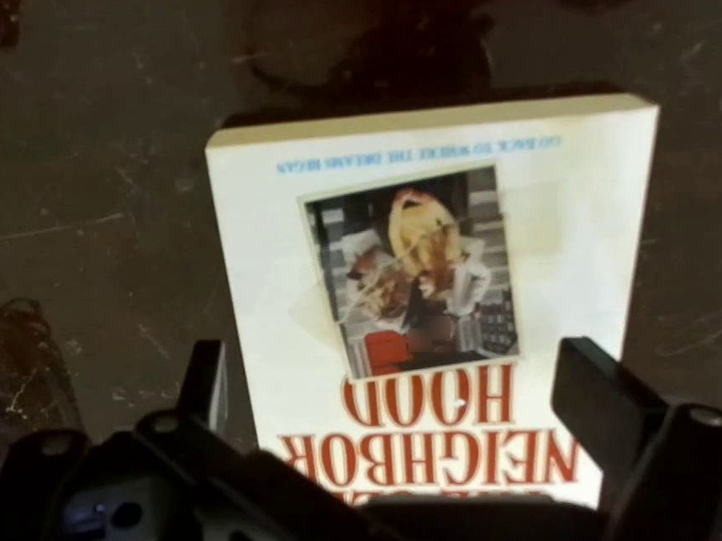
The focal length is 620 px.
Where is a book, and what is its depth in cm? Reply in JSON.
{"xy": [429, 229], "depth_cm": 15.7}
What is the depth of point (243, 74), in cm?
16.2
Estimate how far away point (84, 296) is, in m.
0.202
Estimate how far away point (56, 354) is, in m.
0.215
